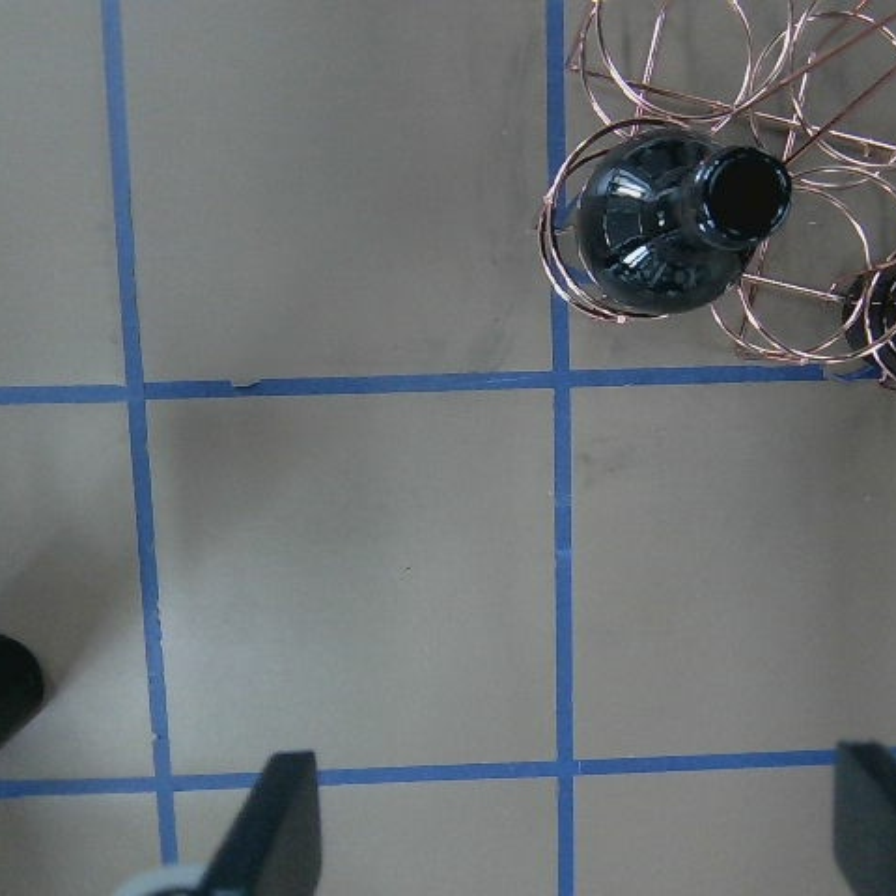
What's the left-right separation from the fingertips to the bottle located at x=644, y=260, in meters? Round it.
right 0.04
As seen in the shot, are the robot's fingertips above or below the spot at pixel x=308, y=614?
below
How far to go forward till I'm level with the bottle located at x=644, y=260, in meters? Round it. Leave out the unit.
0.18
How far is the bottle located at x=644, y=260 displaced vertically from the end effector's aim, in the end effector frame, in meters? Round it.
up 0.11
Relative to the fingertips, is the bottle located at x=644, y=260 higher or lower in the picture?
higher
